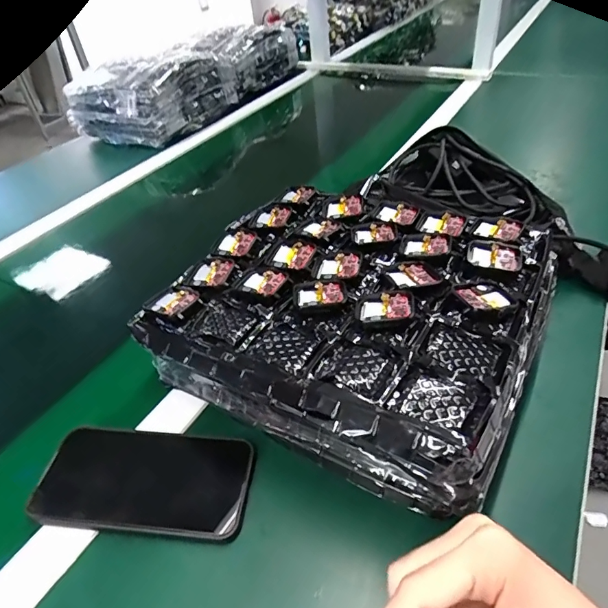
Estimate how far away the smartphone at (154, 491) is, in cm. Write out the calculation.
Edges: (43, 473), (248, 494)
Actual span parallel to the image plane ≈ 15.9 cm
Apparent span = √((248 − 43)² + (494 − 473)²) = 206 px
Focal length ≈ 450 px
Distance from the camera = focal length × actual span ÷ apparent span = 450 × 15.9 ÷ 206 = 34.7 cm
